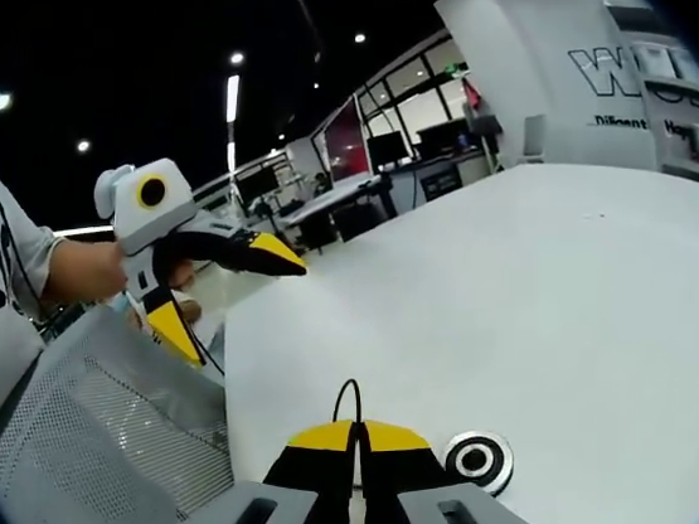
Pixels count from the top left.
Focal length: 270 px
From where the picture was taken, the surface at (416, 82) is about 3.136 meters away.
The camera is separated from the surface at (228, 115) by 2.948 meters.
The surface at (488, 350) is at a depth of 0.182 meters.
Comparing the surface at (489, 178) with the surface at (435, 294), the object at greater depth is the surface at (489, 178).
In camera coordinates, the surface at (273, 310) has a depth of 0.415 meters.
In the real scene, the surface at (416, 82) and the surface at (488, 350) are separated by 4.085 meters, point to point.
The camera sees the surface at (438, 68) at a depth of 2.700 meters.
